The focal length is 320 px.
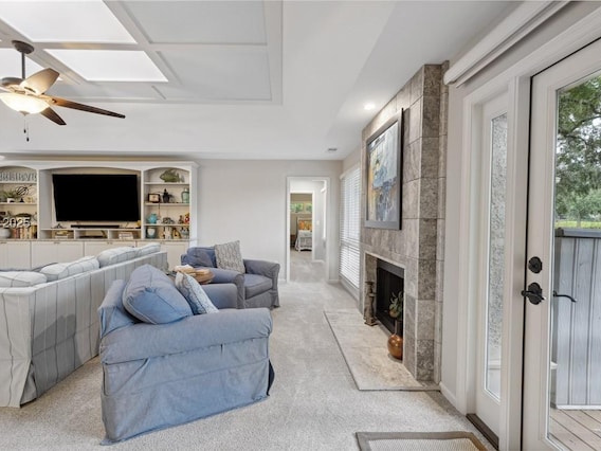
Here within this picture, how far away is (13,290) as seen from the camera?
6.62 ft

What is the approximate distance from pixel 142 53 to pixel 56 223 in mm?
4666

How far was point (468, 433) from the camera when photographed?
1883 mm

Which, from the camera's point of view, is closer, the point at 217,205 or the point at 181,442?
the point at 181,442

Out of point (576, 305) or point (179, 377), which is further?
point (179, 377)

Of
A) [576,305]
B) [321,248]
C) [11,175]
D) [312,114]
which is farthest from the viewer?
[321,248]

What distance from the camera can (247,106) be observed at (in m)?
3.85

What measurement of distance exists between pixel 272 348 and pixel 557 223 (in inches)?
95.0

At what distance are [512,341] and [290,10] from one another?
7.36 feet

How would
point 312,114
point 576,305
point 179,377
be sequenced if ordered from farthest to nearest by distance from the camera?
point 312,114 → point 179,377 → point 576,305

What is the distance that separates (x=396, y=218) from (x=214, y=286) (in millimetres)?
1805

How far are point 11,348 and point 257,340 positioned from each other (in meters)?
1.61

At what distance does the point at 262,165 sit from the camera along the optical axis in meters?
6.14

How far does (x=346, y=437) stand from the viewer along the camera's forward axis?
182 centimetres

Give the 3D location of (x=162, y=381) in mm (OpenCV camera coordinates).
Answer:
(-809, 911, 1823)

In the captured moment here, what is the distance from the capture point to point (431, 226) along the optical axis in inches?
92.5

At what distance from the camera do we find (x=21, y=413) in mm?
1922

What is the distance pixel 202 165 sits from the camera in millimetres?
6022

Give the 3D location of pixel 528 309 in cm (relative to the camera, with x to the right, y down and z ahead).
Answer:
(113, 42, 163)

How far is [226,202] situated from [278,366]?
13.1 feet

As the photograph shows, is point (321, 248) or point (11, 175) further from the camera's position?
point (321, 248)

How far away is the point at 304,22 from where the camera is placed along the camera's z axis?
81.5 inches

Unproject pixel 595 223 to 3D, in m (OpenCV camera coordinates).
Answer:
(1.24, -0.01, 1.40)
